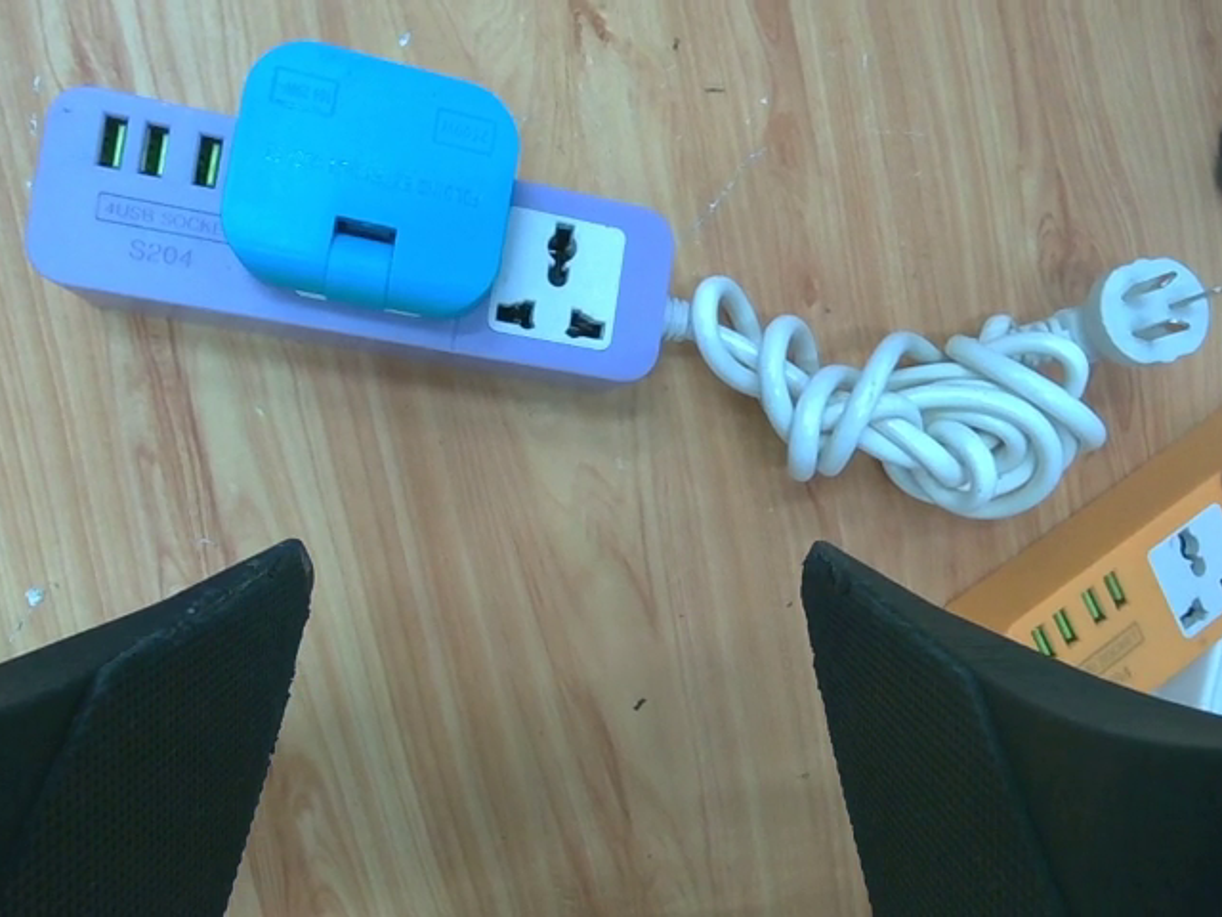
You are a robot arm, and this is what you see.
Work out how far the purple power strip at pixel (x=125, y=228) is from the blue adapter plug at pixel (x=377, y=144). A rough figure will do. -> Around 6 cm.
The blue adapter plug width? A rough figure will do. -> About 6 cm, judging by the image.
Can you tell how far the blue adapter plug is from the camera? A rough figure will do. -> The depth is 19 cm.
